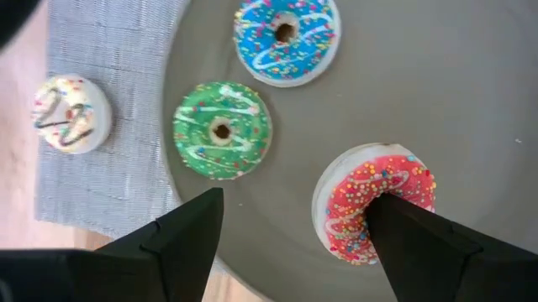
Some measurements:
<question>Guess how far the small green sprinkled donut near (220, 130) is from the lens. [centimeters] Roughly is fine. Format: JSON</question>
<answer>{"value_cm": 13}</answer>
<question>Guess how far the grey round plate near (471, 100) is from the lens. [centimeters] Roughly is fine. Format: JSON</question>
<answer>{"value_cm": 12}</answer>
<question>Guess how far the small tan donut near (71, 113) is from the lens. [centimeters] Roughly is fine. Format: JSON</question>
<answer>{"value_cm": 16}</answer>
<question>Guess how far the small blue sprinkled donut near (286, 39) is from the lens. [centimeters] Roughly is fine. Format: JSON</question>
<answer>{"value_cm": 13}</answer>
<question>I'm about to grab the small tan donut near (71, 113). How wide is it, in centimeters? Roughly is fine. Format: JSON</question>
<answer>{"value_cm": 5}</answer>
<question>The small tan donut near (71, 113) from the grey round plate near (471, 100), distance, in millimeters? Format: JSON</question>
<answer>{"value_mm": 212}</answer>
